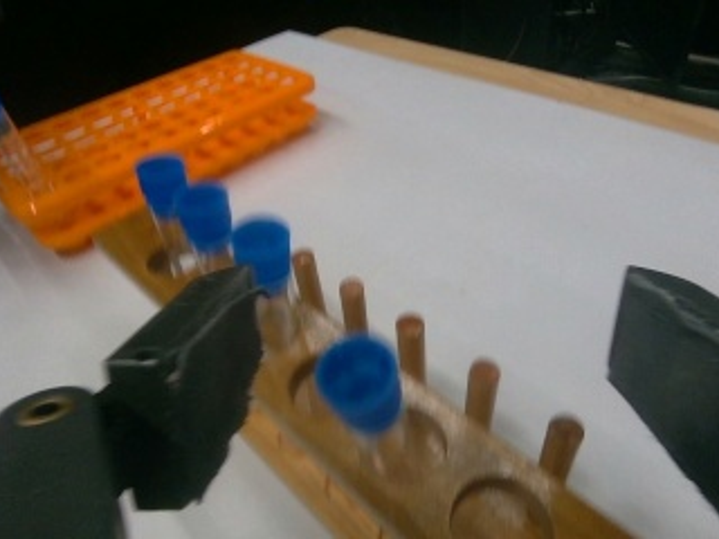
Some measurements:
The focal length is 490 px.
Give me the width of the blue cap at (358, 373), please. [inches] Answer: Somewhere near 0.8 in.
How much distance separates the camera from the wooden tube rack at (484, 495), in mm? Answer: I'd say 118 mm.
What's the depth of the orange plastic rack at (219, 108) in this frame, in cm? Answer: Close to 38.5 cm.
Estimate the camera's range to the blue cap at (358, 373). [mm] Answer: Estimated at 97 mm.
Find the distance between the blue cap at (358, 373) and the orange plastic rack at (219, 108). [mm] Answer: Around 347 mm.
